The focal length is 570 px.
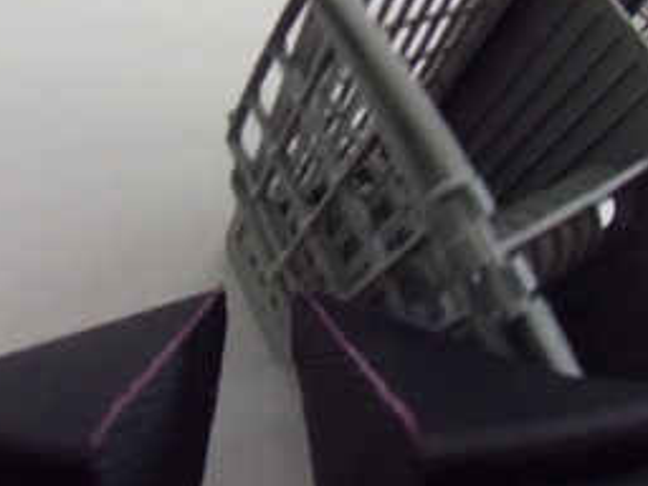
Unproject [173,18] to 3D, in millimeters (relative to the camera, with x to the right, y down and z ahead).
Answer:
(-63, -94, 222)

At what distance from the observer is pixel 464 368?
6.5 centimetres

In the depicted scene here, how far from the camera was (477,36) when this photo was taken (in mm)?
153

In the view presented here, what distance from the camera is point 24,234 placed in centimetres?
16.9

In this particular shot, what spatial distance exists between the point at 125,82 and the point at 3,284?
0.297 feet

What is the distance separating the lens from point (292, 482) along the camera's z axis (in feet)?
0.547

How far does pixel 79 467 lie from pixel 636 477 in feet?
0.156

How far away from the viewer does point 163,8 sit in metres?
0.222

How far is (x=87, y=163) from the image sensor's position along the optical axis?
0.609ft

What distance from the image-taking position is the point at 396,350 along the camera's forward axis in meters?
0.073

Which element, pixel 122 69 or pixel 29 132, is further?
pixel 122 69

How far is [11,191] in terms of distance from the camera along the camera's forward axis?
0.173 meters

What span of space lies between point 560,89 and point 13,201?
17.5cm

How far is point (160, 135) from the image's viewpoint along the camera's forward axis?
0.653 feet

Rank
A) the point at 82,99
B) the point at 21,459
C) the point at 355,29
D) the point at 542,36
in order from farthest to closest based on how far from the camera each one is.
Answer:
the point at 82,99, the point at 542,36, the point at 355,29, the point at 21,459

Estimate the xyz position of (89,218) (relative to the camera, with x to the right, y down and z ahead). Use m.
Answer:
(-0.077, -0.007, 0.179)

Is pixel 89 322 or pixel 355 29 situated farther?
pixel 89 322

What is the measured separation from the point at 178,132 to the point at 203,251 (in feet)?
0.156

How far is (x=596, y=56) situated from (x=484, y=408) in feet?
0.408

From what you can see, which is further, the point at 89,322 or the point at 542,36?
the point at 89,322

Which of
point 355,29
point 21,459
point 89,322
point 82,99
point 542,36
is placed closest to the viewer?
point 21,459

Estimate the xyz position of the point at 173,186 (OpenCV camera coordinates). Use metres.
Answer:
(-0.052, -0.019, 0.193)

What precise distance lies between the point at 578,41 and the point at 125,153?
152 millimetres
